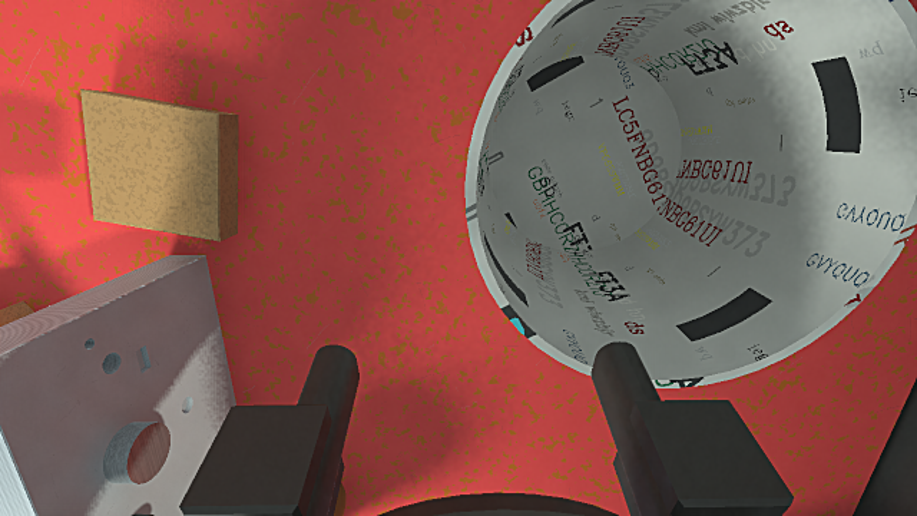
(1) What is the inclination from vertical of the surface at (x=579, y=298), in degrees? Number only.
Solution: 3
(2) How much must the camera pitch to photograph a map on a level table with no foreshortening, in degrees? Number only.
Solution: 18
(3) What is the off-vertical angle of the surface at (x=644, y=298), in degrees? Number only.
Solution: 3
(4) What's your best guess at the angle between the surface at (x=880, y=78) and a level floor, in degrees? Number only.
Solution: 90
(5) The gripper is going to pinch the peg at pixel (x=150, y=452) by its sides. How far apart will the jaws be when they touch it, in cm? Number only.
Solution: 3
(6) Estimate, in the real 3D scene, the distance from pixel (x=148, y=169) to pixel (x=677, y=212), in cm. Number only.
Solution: 31
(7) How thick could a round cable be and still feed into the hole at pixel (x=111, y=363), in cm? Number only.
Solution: 1
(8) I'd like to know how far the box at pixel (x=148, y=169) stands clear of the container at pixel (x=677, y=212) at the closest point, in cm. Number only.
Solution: 15
